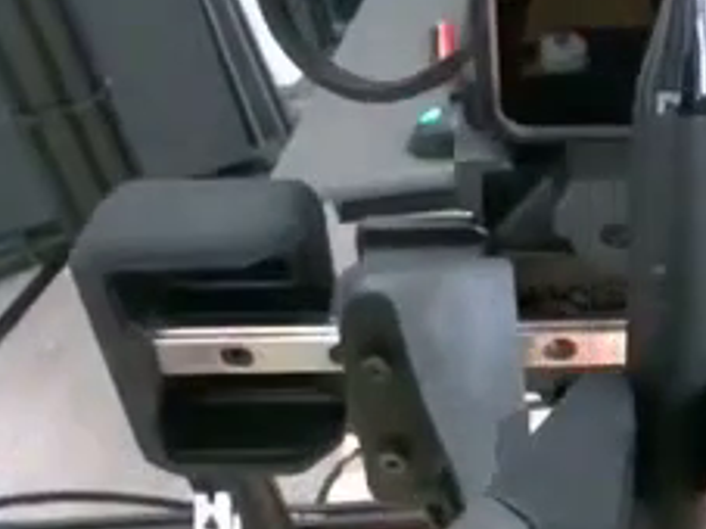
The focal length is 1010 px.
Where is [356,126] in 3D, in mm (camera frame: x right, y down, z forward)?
(8, -154, 1142)

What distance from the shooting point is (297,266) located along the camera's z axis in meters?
0.195

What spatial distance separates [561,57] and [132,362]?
0.103 m

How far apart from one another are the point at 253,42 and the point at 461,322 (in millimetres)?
3179

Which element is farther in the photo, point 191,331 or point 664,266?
point 191,331

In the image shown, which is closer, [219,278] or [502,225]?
[502,225]

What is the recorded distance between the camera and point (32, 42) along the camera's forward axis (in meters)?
2.927

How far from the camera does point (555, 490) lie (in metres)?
0.073

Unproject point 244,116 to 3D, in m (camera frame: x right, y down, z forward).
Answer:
(-0.310, -0.448, 3.177)

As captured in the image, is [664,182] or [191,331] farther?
[191,331]

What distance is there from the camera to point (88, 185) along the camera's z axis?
3.149 metres

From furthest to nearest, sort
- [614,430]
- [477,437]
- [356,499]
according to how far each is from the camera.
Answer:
[356,499] → [477,437] → [614,430]

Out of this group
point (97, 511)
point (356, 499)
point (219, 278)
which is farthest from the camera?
point (97, 511)

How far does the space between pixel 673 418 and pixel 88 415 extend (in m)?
2.436

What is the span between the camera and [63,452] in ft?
7.664

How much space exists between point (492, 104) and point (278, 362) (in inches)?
2.59

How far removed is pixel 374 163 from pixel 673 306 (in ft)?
3.146

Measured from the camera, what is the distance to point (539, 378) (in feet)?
0.578

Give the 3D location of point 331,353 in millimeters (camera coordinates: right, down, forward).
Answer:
(-3, 17, 199)

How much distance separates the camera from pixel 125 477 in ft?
7.208

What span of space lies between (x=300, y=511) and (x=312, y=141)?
1.753 ft

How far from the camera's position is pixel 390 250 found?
7.04 inches

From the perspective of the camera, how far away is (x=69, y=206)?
3184mm
